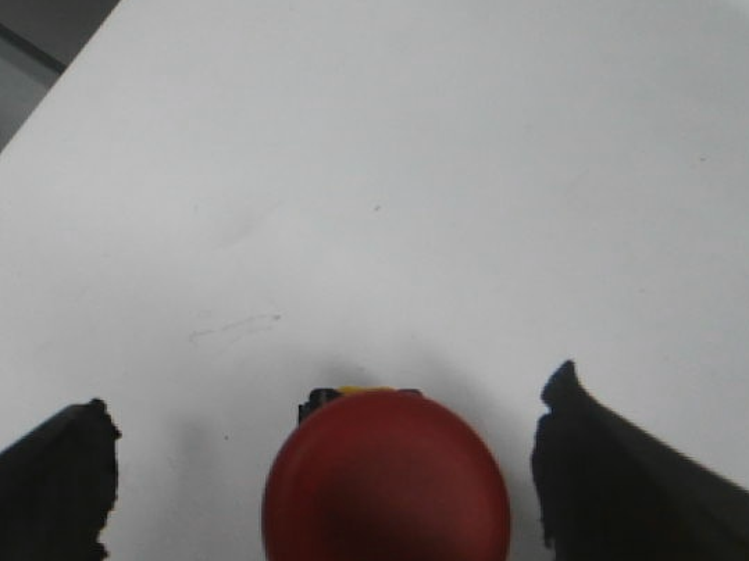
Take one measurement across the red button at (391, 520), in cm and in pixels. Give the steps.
True size ≈ 3.8 cm
Opposite edges: (263, 520), (509, 520)
Size in pixels = 509 - 263 = 246 px
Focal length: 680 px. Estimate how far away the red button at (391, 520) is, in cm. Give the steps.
Distance from the camera = focal length × true size / size in pixels = 680 × 3.8 / 246 = 10.5 cm
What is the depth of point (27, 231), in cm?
18.7
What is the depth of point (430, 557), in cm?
10.3
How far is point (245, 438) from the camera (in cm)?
17.9
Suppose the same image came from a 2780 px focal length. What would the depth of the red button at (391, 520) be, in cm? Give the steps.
Distance from the camera = focal length × true size / size in pixels = 2780 × 3.8 / 246 = 42.9 cm
